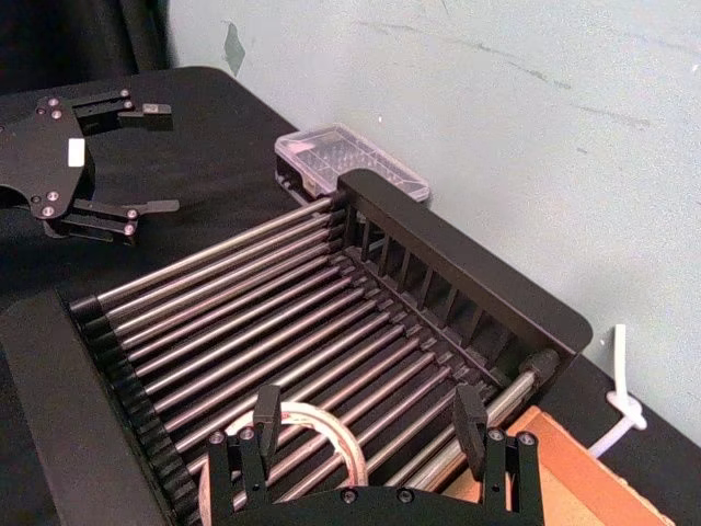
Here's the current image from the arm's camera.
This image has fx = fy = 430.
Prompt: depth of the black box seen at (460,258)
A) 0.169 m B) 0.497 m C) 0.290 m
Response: C)

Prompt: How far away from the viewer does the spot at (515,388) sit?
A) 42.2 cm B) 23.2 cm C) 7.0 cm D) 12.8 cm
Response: B)

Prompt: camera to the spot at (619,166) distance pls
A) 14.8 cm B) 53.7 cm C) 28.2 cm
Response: C)

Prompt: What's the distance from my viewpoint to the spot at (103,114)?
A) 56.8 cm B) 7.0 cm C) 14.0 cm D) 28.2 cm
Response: D)

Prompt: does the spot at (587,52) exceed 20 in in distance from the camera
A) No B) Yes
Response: A)

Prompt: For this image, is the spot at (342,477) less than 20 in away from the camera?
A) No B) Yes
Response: B)

